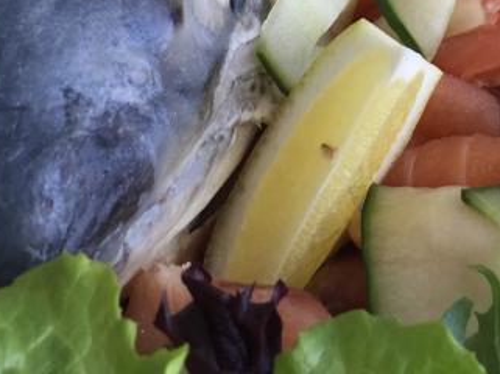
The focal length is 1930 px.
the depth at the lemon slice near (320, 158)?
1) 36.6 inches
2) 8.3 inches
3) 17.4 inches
3
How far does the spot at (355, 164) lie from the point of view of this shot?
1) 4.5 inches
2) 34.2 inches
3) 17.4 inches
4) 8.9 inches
3
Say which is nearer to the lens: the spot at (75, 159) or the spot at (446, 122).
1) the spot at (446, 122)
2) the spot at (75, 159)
2
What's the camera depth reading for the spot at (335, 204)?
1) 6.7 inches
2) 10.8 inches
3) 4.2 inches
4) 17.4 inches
4
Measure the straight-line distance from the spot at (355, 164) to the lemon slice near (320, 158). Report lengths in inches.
0.3 inches
